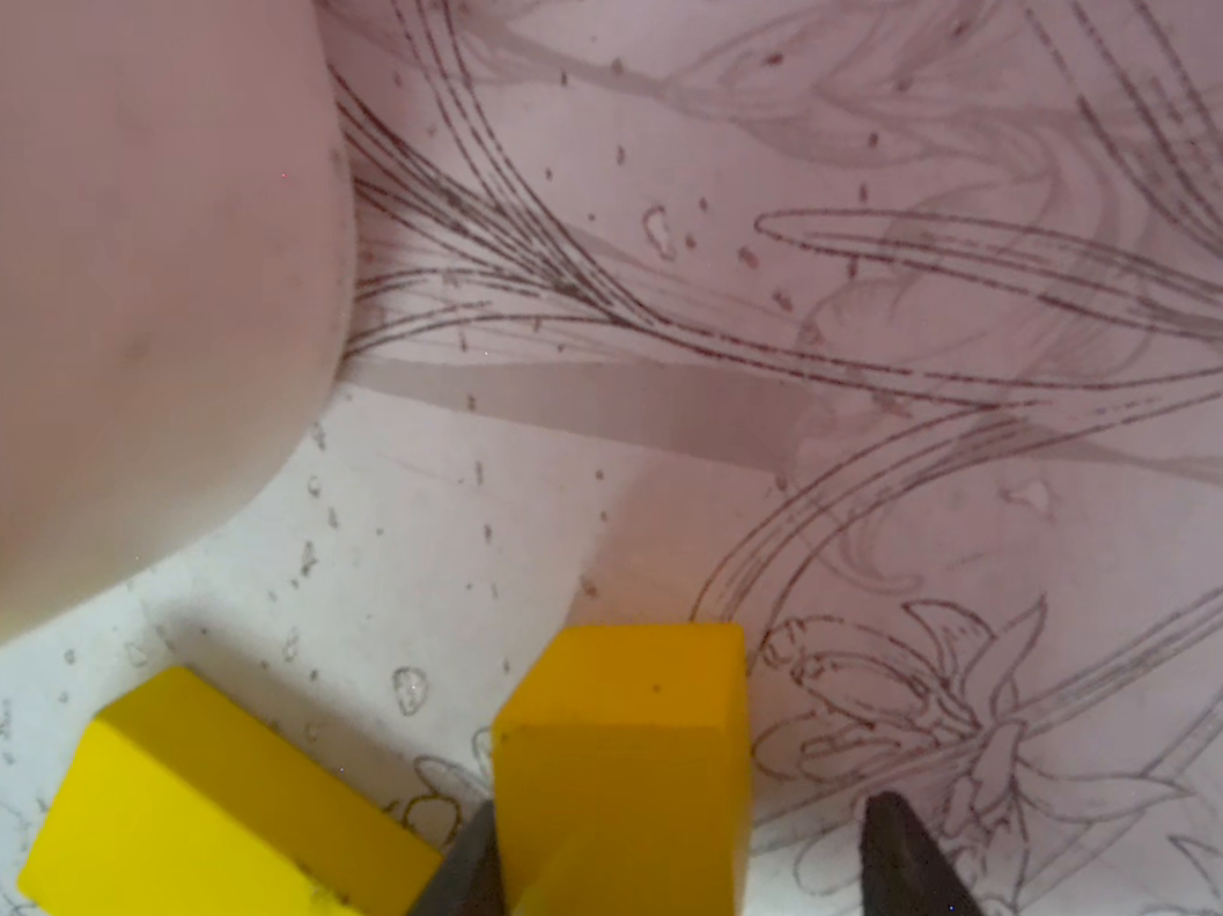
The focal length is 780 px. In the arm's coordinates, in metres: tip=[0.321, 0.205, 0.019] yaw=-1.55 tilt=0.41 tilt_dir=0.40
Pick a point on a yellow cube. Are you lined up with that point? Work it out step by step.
Yellow cube: at (617, 766)
Where the gripper would land: (691, 846)
Offset right in the picture ~ -0.006 m
Offset up in the picture ~ 0.016 m
Picture right, in the arm's axes = (cos(yaw), sin(yaw)) = (cos(-1.55), sin(-1.55)) = (0.021, -1.000)
Picture up, in the arm's axes = (-sin(yaw), cos(yaw)) = (1.000, 0.021)
Move = offset right * picture right + offset up * picture up = -0.006 * (0.021, -1.000) + 0.016 * (1.000, 0.021) = (0.016, 0.006) m
Target = tip + move = (0.321, 0.205) + (0.016, 0.006) = (0.337, 0.211) m
Length of the move = sqrt(0.016**2 + 0.006**2) = 0.017 m
Lined up (within 0.02 m)? 0.017 < 0.02, so yes
